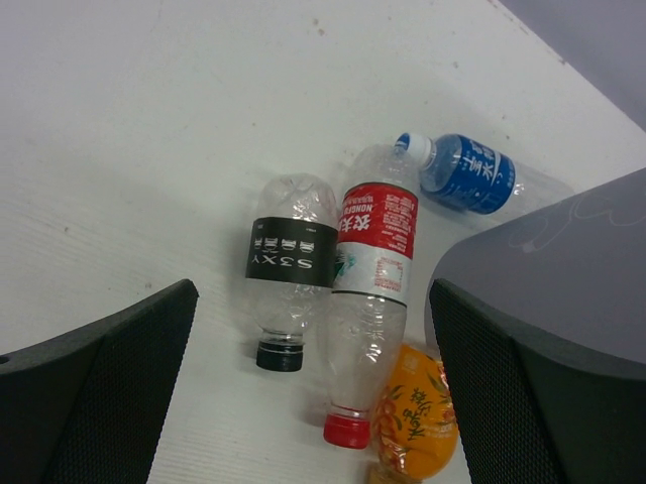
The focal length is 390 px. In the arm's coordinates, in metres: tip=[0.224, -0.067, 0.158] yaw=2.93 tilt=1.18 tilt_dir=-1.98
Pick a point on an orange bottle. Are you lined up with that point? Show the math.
Orange bottle: pixel (414, 429)
Going straight down, the gripper lands at: (223, 334)
Gap right in the picture: about 0.124 m
Gap up in the picture: about -0.063 m
Picture right, in the arm's axes = (cos(yaw), sin(yaw)) = (cos(2.93), sin(2.93)) = (-0.978, 0.210)
Picture up, in the arm's axes = (-sin(yaw), cos(yaw)) = (-0.210, -0.978)
Move = gap right * picture right + gap up * picture up = 0.124 * (-0.978, 0.210) + (-0.063) * (-0.210, -0.978) = (-0.108, 0.088) m
Target = tip + move = (0.224, -0.067) + (-0.108, 0.088) = (0.116, 0.021) m
Distance to move = sqrt((-0.108)^2 + 0.088^2) = 0.139 m
Lined up (within 0.02 m)? 0.139 >= 0.02, so no
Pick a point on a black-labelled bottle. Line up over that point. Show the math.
Black-labelled bottle: pixel (293, 247)
Going straight down, the gripper lands at: (223, 334)
Gap right in the picture: about 0.029 m
Gap up in the picture: about 0.052 m
Picture right, in the arm's axes = (cos(yaw), sin(yaw)) = (cos(2.93), sin(2.93)) = (-0.978, 0.210)
Picture up, in the arm's axes = (-sin(yaw), cos(yaw)) = (-0.210, -0.978)
Move = gap right * picture right + gap up * picture up = 0.029 * (-0.978, 0.210) + 0.052 * (-0.210, -0.978) = (-0.039, -0.045) m
Target = tip + move = (0.224, -0.067) + (-0.039, -0.045) = (0.185, -0.112) m
Distance to move = sqrt((-0.039)^2 + (-0.045)^2) = 0.060 m
Lined up already (within 0.02 m)? 0.060 >= 0.02, so no
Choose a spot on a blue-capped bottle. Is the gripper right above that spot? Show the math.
Blue-capped bottle: pixel (465, 175)
Going straight down, the gripper lands at: (223, 334)
Gap right in the picture: about 0.189 m
Gap up in the picture: about 0.139 m
Picture right, in the arm's axes = (cos(yaw), sin(yaw)) = (cos(2.93), sin(2.93)) = (-0.978, 0.210)
Picture up, in the arm's axes = (-sin(yaw), cos(yaw)) = (-0.210, -0.978)
Move = gap right * picture right + gap up * picture up = 0.189 * (-0.978, 0.210) + 0.139 * (-0.210, -0.978) = (-0.214, -0.096) m
Target = tip + move = (0.224, -0.067) + (-0.214, -0.096) = (0.010, -0.163) m
Distance to move = sqrt((-0.214)^2 + (-0.096)^2) = 0.235 m
Lined up (within 0.02 m)? 0.235 >= 0.02, so no
